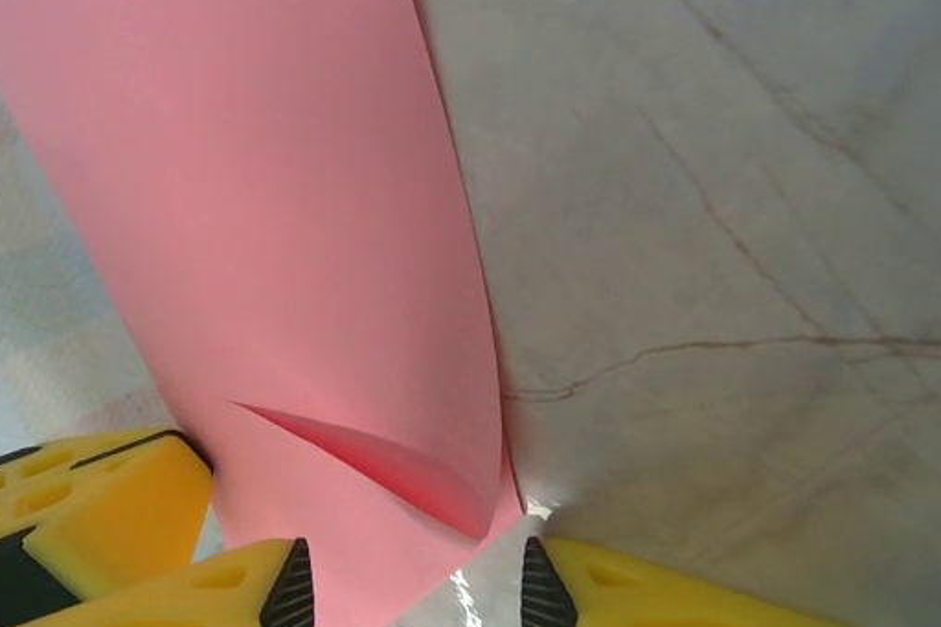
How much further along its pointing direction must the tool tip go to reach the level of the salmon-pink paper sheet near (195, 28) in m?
0.033 m
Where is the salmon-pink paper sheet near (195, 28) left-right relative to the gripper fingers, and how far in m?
0.029 m to the left
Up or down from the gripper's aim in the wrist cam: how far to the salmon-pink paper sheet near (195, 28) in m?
0.063 m up
